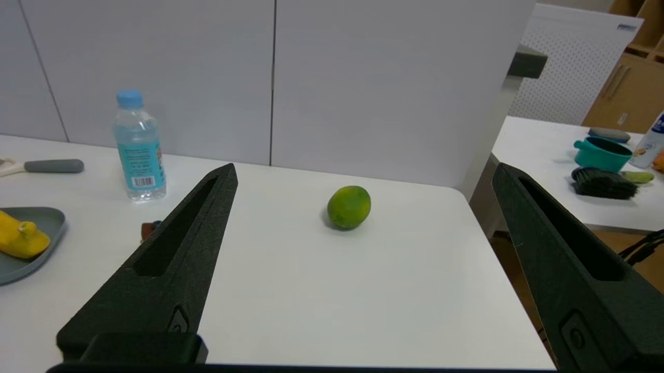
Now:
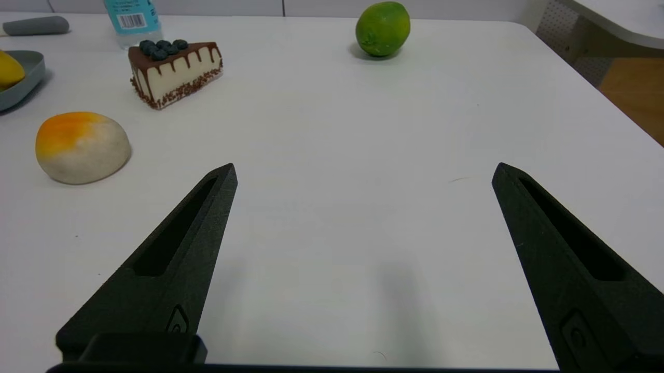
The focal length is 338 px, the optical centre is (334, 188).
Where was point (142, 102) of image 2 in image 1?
hidden
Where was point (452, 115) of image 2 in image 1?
[395, 300]
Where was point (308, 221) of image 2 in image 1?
out of view
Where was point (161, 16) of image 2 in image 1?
[164, 155]
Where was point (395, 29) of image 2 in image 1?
[358, 213]
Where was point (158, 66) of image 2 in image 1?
hidden
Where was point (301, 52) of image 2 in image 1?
[282, 214]
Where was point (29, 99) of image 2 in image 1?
[47, 258]
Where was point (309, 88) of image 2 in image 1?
[286, 261]
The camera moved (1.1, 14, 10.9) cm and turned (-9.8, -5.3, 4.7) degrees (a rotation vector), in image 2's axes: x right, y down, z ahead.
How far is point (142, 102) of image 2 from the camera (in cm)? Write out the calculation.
Match in image 1: hidden, so can't triangulate
Depth ≈ 36.3 cm
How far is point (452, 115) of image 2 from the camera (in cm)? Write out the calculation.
Match in image 1: (395, 300)
Lens distortion: small
Corrected for the turn = (395, 300) rotated by (9.8, 5.3, -4.7) degrees = (431, 234)
Disparity in y = 234 − 115 = 119 px
Pixels from centre = 234 − 188 = 46 px
Depth = (focal length × move down − pixels from centre × move ahead) / disparity = (338 × 14 − 46 × 10.9) / 119 = (4732 − 501.4) / 119 = 4230.6 / 119 = 35.6 cm
